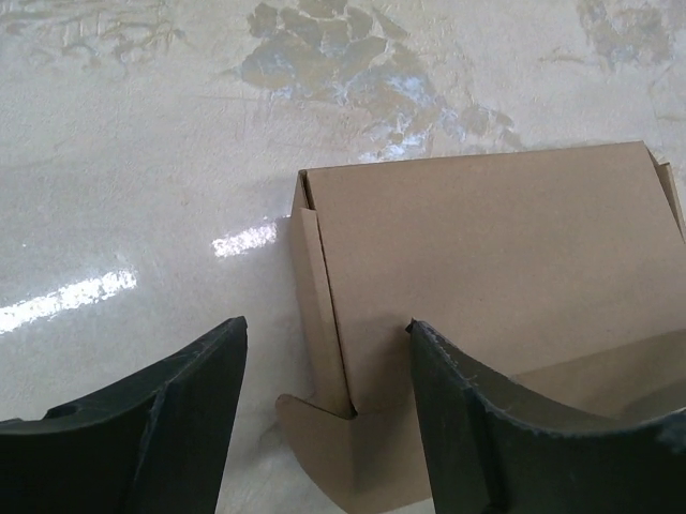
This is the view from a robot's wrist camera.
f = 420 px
1. Where along the depth axis is the surface at <146, 313>, counting from the camera? Reply in plain English.
The camera is separated from the surface at <146, 313> by 7.2 inches.
2. Camera-wise, the surface at <624, 39> or the surface at <204, 283>, which is closer? Reply in plain English.
Of the surface at <624, 39> and the surface at <204, 283>, the one in front from the camera's view is the surface at <204, 283>.
3. What is the depth value of the surface at <313, 351>? Reply in plain English.
The camera is separated from the surface at <313, 351> by 6.8 inches.
4. Can you tell me which is farther away, the surface at <571, 383> or the surface at <433, 391>? Reply in plain English.
Of the surface at <571, 383> and the surface at <433, 391>, the one farther from the camera is the surface at <571, 383>.
5. For the log: distance between the surface at <433, 391> and the surface at <204, 283>? Reply in plain English.
From the surface at <433, 391> to the surface at <204, 283> it is 4.8 inches.
